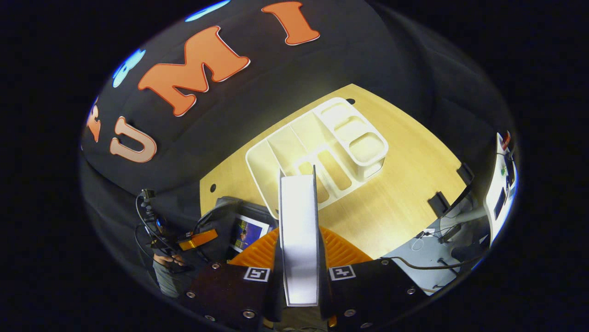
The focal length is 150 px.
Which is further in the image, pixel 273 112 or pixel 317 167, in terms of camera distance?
pixel 273 112

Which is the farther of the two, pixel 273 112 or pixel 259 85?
pixel 273 112

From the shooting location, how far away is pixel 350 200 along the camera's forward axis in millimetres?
415

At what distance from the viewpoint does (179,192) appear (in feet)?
2.23

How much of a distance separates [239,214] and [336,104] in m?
0.53

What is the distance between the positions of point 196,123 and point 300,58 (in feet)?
1.68

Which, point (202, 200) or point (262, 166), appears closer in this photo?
point (262, 166)

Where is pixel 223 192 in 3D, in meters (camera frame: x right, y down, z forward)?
(-0.358, 0.127, 0.663)

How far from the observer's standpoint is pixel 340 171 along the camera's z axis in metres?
0.47

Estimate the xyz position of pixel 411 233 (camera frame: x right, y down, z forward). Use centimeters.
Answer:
(33.2, 20.5, 28.7)

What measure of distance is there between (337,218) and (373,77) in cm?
84.2

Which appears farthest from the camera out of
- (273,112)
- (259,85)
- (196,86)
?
(273,112)

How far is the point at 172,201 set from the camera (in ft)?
2.13

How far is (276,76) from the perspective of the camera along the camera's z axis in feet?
1.50

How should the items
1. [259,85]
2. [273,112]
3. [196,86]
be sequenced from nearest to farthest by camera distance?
1. [196,86]
2. [259,85]
3. [273,112]

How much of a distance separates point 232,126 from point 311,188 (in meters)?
0.61

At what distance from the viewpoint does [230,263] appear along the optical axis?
73mm

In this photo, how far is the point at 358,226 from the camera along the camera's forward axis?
369 mm

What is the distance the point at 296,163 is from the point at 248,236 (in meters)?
0.35

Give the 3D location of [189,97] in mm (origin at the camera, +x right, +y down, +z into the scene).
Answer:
(-380, -292, 363)

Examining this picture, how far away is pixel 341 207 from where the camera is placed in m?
0.42

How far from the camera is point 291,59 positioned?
1.329 ft

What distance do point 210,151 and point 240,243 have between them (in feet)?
1.72
